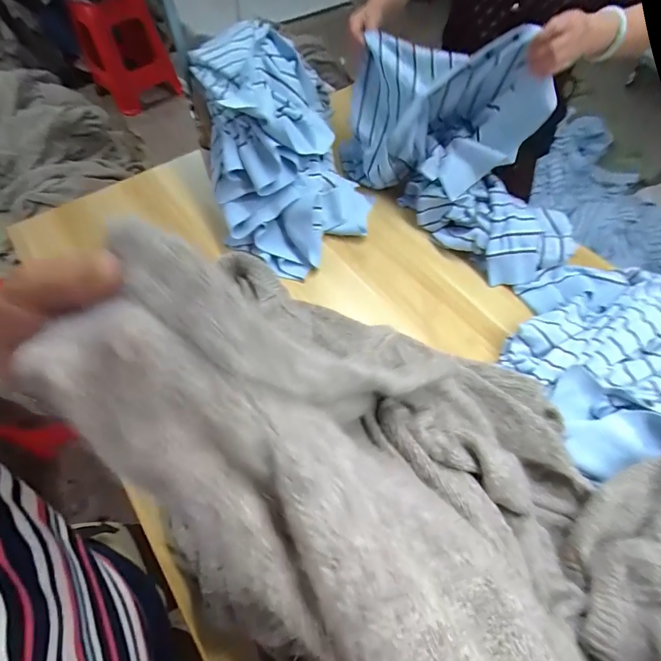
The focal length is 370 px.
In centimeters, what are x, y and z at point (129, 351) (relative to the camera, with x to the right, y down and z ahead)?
(-7.0, 0.7, 13.0)

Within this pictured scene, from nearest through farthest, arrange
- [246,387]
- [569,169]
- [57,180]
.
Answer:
[246,387] < [57,180] < [569,169]

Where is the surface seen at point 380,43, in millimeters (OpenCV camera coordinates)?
(95, -548, 715)

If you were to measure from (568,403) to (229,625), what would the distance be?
0.582 m

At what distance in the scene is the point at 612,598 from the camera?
0.450 metres

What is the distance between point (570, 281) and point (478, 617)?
0.705 m

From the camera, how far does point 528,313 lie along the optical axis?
2.324 ft

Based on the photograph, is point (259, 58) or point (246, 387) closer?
point (246, 387)

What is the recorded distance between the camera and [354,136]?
0.907 meters

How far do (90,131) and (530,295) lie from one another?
74.24 inches

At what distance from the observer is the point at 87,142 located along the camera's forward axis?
1668 millimetres

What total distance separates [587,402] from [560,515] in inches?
7.08

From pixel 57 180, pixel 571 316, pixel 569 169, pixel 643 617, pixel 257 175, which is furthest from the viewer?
pixel 569 169

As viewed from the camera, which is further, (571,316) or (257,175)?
(257,175)

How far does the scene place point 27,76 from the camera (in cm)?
182.5

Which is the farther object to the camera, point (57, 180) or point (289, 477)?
point (57, 180)

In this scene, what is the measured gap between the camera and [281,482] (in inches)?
6.18

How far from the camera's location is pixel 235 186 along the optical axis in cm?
75.5

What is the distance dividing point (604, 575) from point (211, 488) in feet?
1.871

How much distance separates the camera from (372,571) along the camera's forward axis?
0.170 m

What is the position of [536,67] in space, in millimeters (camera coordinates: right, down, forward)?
(321, -409, 584)

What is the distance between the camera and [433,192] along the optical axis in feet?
2.549

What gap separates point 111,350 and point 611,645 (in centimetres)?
57.9
